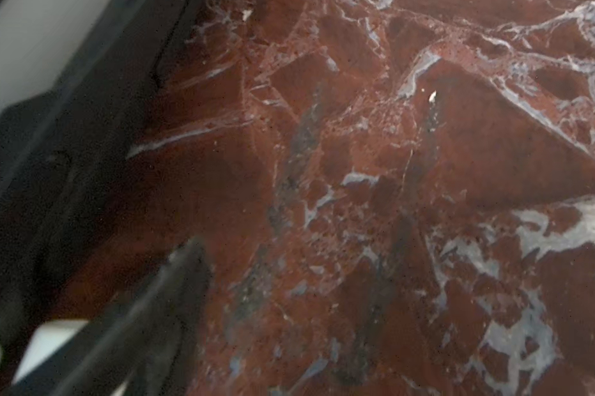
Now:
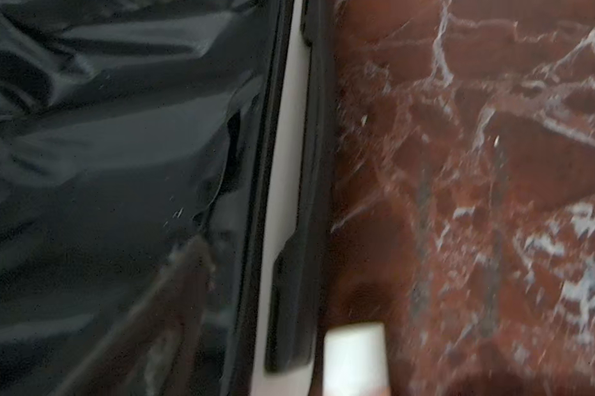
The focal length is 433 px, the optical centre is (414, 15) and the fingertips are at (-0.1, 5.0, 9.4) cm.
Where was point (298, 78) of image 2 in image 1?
out of view
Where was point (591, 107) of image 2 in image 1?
[566, 91]
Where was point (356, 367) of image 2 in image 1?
out of view
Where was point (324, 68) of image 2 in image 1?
out of view
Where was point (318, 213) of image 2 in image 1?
[105, 82]
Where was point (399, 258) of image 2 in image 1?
[236, 225]
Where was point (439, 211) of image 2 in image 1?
[322, 169]
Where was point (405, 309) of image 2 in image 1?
[219, 311]
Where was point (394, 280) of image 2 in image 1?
[216, 258]
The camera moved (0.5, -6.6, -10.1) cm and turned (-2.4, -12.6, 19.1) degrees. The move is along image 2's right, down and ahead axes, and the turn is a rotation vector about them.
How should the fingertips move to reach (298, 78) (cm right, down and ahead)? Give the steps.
In image 1: out of view, so can't triangulate
Depth: about 27.5 cm
Right of the camera: about -7.4 cm
Down from the camera: about 3.7 cm
Offset = (right, down, depth) - fingertips = (-7.4, 3.7, 27.5) - (-0.1, 5.0, 9.4) = (-7.3, -1.3, 18.1) cm
Would closing now pinch that exact spot? no
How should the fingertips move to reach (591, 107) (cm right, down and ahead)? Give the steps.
In image 1: (566, 91)
Lens distortion: small
Corrected for the turn = (566, 91) rotated by (2.4, 12.6, -19.1) degrees = (698, 4)
Disparity in x = 698 - 591 = 107 px
Pixels from centre = 698 - 414 = 284 px
Depth = (focal length * move right - pixels from centre * move ahead) / disparity = (433 * 0.5 - 284 * (-10.1)) / 107 = (216.5 - (-2868.4)) / 107 = 3084.9 / 107 = 28.8 cm
Right of the camera: about 11.8 cm
Down from the camera: about 5.7 cm
Offset = (right, down, depth) - fingertips = (11.8, 5.7, 28.8) - (-0.1, 5.0, 9.4) = (11.9, 0.7, 19.4) cm
Would closing now pinch that exact spot? no
